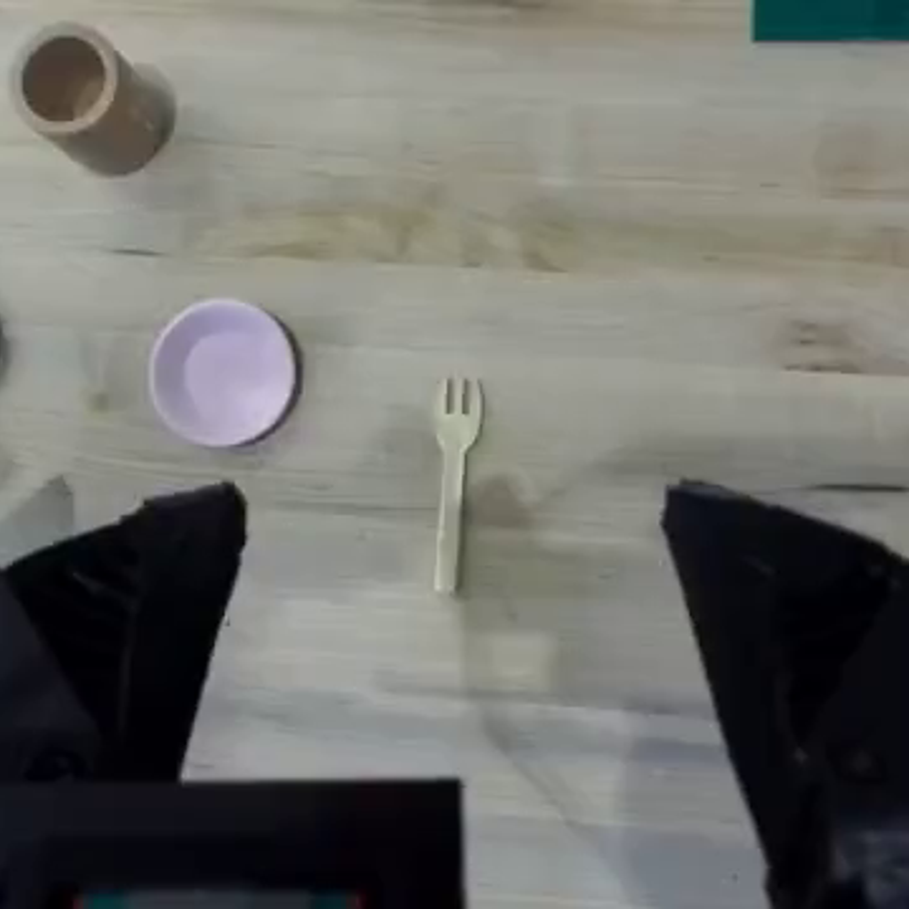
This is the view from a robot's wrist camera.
<question>Is the pink plate near (220, 354) small enough across to fit a 6.3 inches opening? (yes/no)</question>
<answer>Yes.</answer>
<question>Estimate how far the fork near (455, 415) lies from the pink plate near (220, 354) in the physical scene. Round it. Answer in a sentence.</question>
<answer>The distance from the pink plate near (220, 354) to the fork near (455, 415) is 5 inches.</answer>
<question>I want to know how far the pink plate near (220, 354) is from the camera. Round it. Answer in a sentence.</question>
<answer>As far as I can tell, the pink plate near (220, 354) is 20 inches from the camera.</answer>
